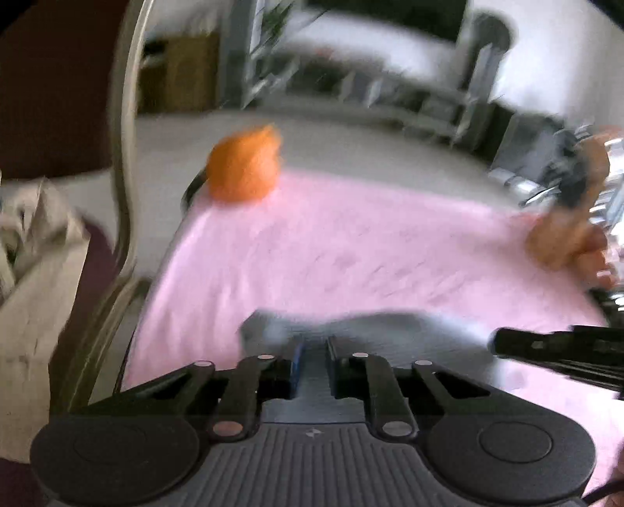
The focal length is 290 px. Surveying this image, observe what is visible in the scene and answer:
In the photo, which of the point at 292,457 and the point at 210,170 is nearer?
the point at 292,457

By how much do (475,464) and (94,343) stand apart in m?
0.254

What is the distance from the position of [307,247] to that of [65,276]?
247mm

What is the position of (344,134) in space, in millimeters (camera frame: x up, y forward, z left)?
(907, 1719, -191)

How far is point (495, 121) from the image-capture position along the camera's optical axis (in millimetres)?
1751

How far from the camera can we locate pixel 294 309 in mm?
261

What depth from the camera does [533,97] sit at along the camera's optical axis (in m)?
1.620

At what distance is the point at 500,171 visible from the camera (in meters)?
1.827

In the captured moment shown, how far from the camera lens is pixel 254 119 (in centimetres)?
172.9

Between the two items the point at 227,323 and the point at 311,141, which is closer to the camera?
the point at 227,323

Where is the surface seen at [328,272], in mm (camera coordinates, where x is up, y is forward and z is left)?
(3, 302, -15)

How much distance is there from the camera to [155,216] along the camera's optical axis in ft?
3.102

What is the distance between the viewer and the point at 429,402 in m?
0.072

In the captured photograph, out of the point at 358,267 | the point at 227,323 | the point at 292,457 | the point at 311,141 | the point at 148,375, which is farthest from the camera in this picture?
the point at 311,141

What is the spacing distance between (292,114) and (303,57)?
1.483ft

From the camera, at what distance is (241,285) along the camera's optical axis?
0.270 m

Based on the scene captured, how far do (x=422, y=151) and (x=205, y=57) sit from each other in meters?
1.604

